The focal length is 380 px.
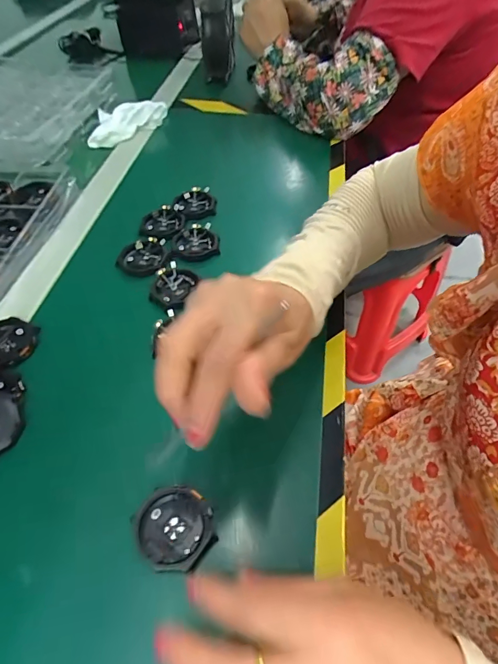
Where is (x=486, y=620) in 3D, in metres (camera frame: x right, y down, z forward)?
(0.180, 0.218, 0.287)

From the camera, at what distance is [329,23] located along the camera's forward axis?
76.9cm

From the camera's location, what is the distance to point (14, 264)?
40.0 centimetres

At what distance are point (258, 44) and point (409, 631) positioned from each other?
34.11 inches

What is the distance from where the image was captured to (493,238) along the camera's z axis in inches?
9.57

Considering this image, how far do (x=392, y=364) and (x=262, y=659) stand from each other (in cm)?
115.8

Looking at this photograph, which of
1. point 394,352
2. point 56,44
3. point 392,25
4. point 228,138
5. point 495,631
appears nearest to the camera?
point 495,631

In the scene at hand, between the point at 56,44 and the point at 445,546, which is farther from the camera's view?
the point at 56,44

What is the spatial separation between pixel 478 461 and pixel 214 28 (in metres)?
0.756

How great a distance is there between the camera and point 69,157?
541 mm

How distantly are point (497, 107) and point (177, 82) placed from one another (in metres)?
0.657

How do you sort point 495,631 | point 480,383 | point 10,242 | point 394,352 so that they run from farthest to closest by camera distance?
point 394,352, point 10,242, point 495,631, point 480,383

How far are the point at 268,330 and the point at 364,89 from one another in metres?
0.501

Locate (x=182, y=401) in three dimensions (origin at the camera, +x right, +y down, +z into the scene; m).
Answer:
(-0.033, 0.035, 0.189)

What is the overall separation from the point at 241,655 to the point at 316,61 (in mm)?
683

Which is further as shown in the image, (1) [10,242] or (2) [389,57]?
(2) [389,57]

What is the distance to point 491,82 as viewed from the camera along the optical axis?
0.221 metres

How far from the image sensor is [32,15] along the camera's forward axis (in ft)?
3.612

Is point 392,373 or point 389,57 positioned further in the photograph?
point 392,373

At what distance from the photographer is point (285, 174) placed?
2.210ft

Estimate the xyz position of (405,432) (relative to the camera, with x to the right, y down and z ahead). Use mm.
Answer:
(160, 102, 388)

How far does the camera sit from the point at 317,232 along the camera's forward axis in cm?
30.5

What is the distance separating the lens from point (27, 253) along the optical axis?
1.355 ft
